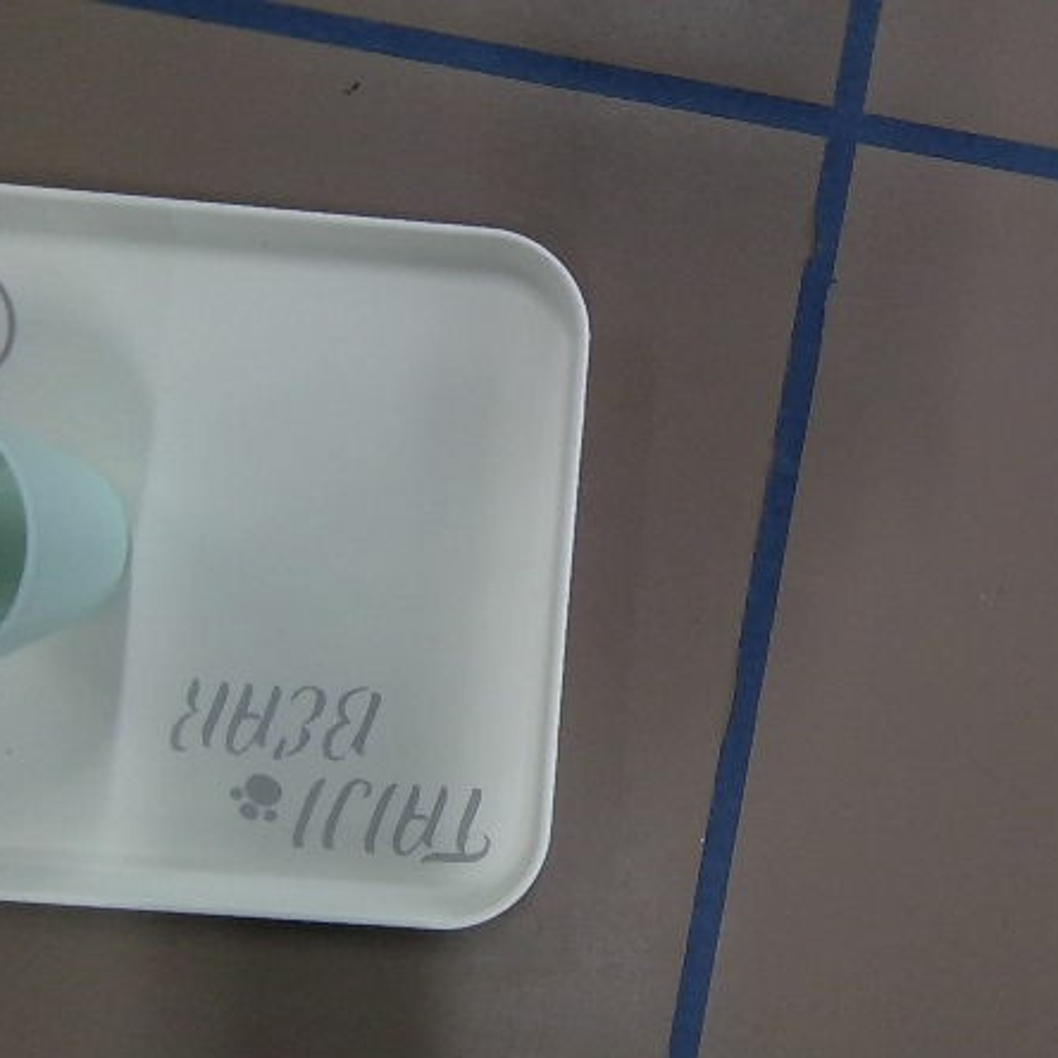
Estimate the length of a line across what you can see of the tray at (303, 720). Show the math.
Actual size ≈ 22.5 cm
Edge pixels: (183, 912), (234, 206)
Apparent size = √((234 - 183)² + (912 - 206)²) = 708 px
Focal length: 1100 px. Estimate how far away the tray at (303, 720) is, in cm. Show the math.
Distance = focal length × actual size / apparent size = 1100 × 22.5 / 708 = 35.0 cm
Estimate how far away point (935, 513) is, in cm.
36.8
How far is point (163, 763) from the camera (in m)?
0.355
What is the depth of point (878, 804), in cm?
36.9
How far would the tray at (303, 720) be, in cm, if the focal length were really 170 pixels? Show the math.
Distance = focal length × actual size / apparent size = 170 × 22.5 / 708 = 5.4 cm
